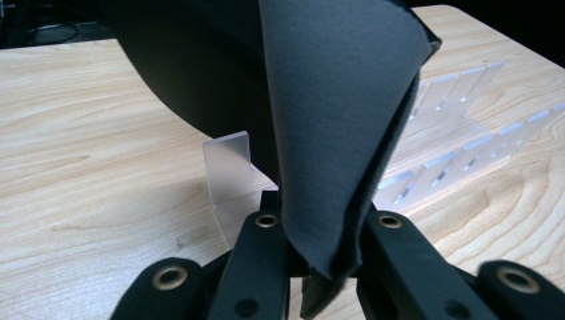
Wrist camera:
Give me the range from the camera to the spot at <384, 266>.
around 6.5 cm
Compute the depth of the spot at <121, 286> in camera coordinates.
around 19.3 cm
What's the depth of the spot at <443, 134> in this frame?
around 33.9 cm
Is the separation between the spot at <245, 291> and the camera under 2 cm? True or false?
false
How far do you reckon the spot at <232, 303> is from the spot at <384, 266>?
around 3.4 cm
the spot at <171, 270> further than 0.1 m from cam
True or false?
false
